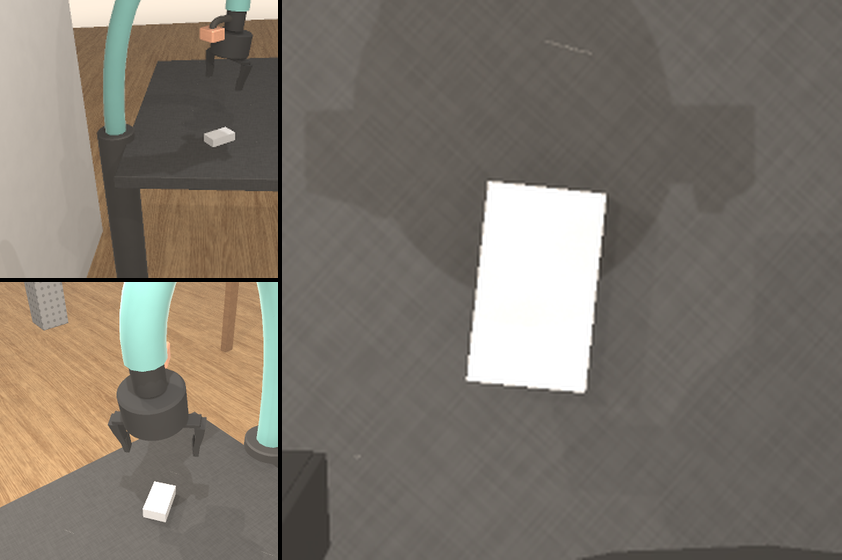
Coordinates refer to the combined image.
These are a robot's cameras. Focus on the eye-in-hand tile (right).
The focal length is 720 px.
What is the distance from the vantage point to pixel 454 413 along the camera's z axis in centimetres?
24.3

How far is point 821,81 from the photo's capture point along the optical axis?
0.239 meters

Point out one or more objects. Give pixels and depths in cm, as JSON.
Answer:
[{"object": "block", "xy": [536, 287], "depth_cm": 22.1}]

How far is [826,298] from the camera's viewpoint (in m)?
0.248

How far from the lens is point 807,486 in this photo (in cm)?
25.5

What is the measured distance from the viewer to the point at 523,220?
0.218 m

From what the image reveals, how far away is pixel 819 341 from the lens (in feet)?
0.819
